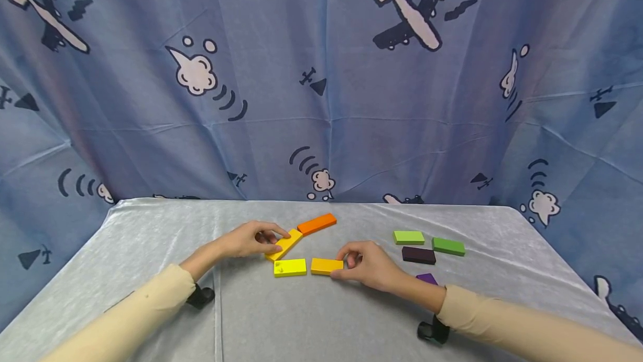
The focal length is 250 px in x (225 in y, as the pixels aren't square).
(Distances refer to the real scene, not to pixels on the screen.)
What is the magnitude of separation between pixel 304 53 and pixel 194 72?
20.7cm

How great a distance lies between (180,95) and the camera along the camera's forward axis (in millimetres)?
477

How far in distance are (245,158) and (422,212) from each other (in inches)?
17.91

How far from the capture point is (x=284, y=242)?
1.714 feet

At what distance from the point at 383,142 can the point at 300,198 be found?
0.832 ft

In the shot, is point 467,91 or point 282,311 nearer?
point 282,311

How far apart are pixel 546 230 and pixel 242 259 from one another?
0.68m

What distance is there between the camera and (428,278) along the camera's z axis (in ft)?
1.55

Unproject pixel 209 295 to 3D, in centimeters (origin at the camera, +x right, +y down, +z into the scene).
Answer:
(-18.8, 21.3, 41.4)

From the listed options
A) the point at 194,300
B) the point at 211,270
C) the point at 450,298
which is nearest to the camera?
the point at 450,298

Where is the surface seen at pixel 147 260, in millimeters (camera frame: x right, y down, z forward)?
(-350, 176, 493)

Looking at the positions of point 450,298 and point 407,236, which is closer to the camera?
point 450,298

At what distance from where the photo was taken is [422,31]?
17.42 inches

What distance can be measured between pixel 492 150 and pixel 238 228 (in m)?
0.58

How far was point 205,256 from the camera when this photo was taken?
1.279 feet

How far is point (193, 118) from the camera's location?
0.51 meters

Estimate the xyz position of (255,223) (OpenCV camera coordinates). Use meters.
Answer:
(-0.129, 0.093, 0.485)

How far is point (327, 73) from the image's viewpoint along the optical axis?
1.549 feet

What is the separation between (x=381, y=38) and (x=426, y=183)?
367 millimetres

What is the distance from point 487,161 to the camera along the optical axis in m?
0.59

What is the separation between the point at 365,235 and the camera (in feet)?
1.84

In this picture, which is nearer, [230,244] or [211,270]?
[230,244]

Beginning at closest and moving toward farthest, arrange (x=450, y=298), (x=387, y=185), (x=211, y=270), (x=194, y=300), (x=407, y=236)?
(x=450, y=298) < (x=194, y=300) < (x=211, y=270) < (x=407, y=236) < (x=387, y=185)
